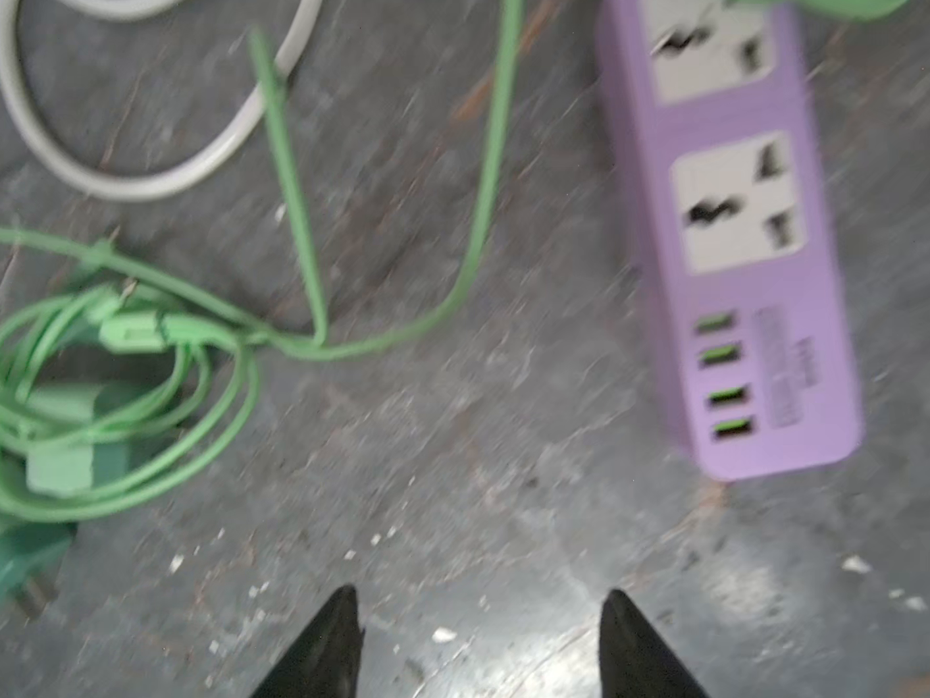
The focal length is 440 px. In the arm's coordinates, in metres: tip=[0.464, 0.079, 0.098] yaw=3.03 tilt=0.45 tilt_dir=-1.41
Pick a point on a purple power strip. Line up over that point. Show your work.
Purple power strip: at (704, 85)
Going straight down, the gripper lands at: (507, 481)
Error right in the picture ≈ 0.064 m
Error up in the picture ≈ 0.127 m
Picture right, in the arm's axes = (cos(yaw), sin(yaw)) = (cos(3.03), sin(3.03)) = (-0.994, 0.111)
Picture up, in the arm's axes = (-sin(yaw), cos(yaw)) = (-0.111, -0.994)
Move = error right × picture right + error up × picture up = 0.064 × (-0.994, 0.111) + 0.127 × (-0.111, -0.994) = (-0.078, -0.119) m
Target = tip + move = (0.464, 0.079) + (-0.078, -0.119) = (0.386, -0.040) m
Distance to move = √((-0.078)² + (-0.119)²) = 0.142 m
Lined up before moving (within 0.02 m)? 0.142 ≥ 0.02, so no
